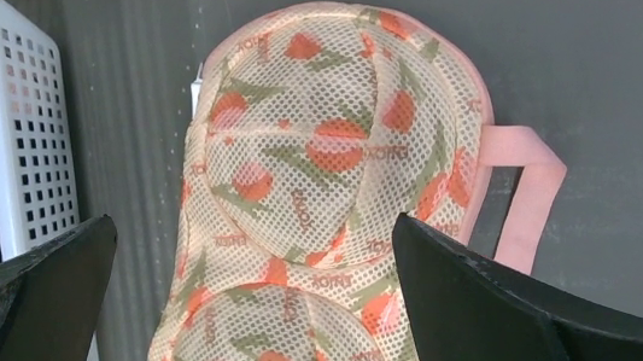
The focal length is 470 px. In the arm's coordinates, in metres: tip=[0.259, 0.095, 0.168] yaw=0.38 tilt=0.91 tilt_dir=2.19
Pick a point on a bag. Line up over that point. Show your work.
Bag: at (344, 118)
Going straight down, the gripper lands at: (315, 200)
Gap right in the picture ≈ 0.016 m
Gap up in the picture ≈ 0.043 m
Picture right, in the arm's axes = (cos(yaw), sin(yaw)) = (cos(0.38), sin(0.38)) = (0.929, 0.371)
Picture up, in the arm's axes = (-sin(yaw), cos(yaw)) = (-0.371, 0.929)
Move = gap right * picture right + gap up * picture up = 0.016 * (0.929, 0.371) + 0.043 * (-0.371, 0.929) = (-0.001, 0.046) m
Goal = tip + move = (0.259, 0.095) + (-0.001, 0.046) = (0.258, 0.141) m
Distance to move = sqrt((-0.001)^2 + 0.046^2) = 0.046 m
Lined up before moving (within 0.02 m)? 0.046 >= 0.02, so no
